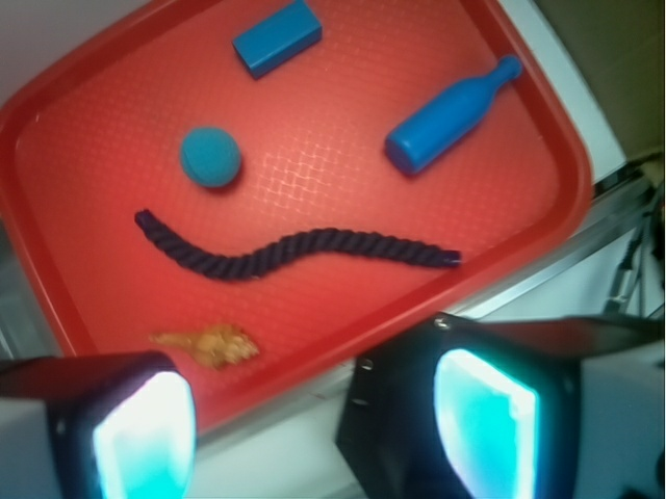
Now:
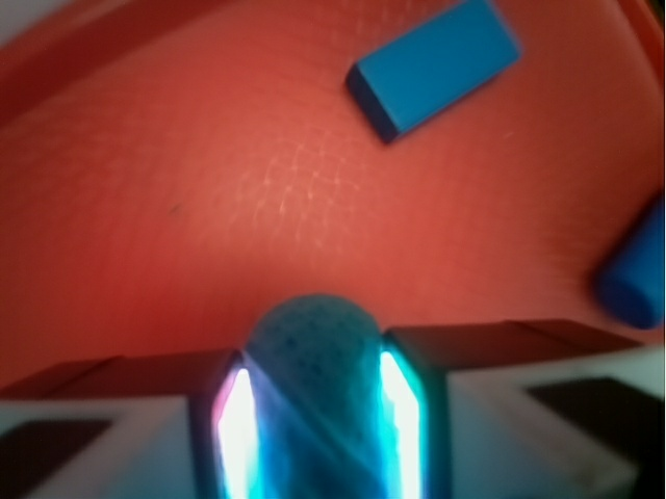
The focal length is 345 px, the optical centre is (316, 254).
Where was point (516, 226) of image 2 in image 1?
[335, 120]
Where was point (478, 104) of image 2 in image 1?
[308, 55]
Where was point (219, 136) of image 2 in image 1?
[174, 83]
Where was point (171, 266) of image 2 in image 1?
[150, 146]
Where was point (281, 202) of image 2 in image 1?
[202, 112]
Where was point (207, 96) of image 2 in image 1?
[169, 65]
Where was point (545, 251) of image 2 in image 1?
[355, 134]
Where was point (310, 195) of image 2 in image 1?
[217, 109]
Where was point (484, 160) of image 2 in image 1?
[312, 85]
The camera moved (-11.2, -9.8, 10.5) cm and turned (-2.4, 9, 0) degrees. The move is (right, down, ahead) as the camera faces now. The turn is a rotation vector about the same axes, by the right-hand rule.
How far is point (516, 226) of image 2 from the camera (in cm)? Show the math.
Match in image 1: (335, 120)
Lens distortion: small
With the camera's turn undone = (335, 120) rotated by (2.4, -9, 0) degrees = (281, 103)
Parallax in x = 281 - 516 = -235 px
Pixels from centre = 281 - 316 = -35 px
Depth = (focal length * move right - pixels from centre * move ahead) / parallax = (345 * (-11.2) - (-35) * 10.5) / (-235) = (-3864 - (-367.5)) / (-235) = -3496.5 / (-235) = 14.9 cm
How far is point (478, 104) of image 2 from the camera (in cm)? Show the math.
Match in image 1: (308, 55)
Lens distortion: small
With the camera's turn undone = (308, 55) rotated by (2.4, -9, 0) degrees = (252, 32)
Parallax in x = 252 - 478 = -226 px
Pixels from centre = 252 - 316 = -64 px
Depth = (focal length * move right - pixels from centre * move ahead) / parallax = (345 * (-11.2) - (-64) * 10.5) / (-226) = (-3864 - (-672)) / (-226) = -3192 / (-226) = 14.1 cm
